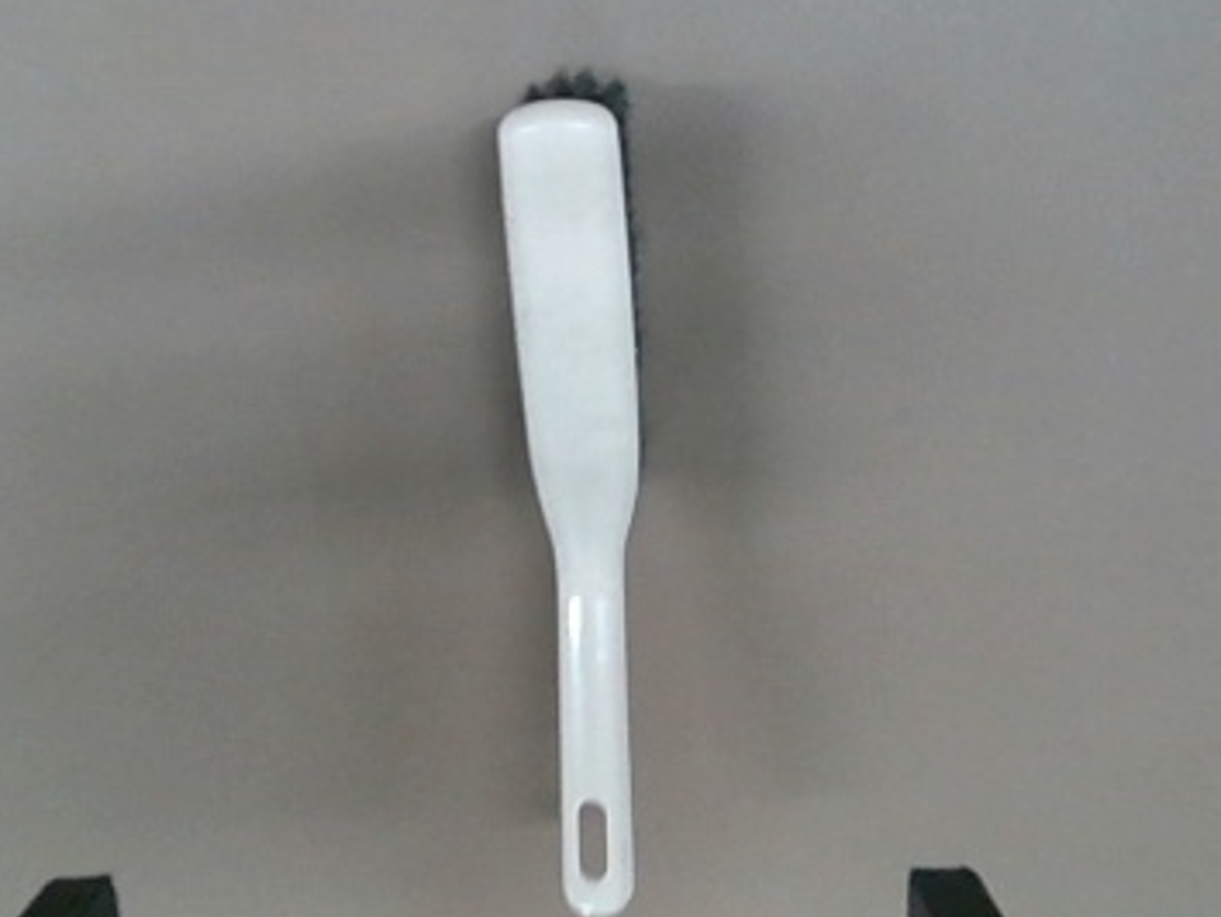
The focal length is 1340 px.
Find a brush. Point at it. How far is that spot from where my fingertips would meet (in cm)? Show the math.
Where the fingertips would meet: at (517, 894), depth: about 16.4 cm
Brush: at (563, 146), depth: about 43.3 cm
Ahead = object depth - fingertip depth = 43.3 - 16.4 = 26.9 cm
Right of the fingertips: about -0.3 cm
Down from the fingertips: about -14.5 cm
Total distance = sqrt(ahead^2 + right^2 + down^2) = sqrt(26.9^2 + (-0.3)^2 + (-14.5)^2) = 30.6 cm
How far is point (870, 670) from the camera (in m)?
0.527
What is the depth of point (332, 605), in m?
0.540
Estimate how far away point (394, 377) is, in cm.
50.7
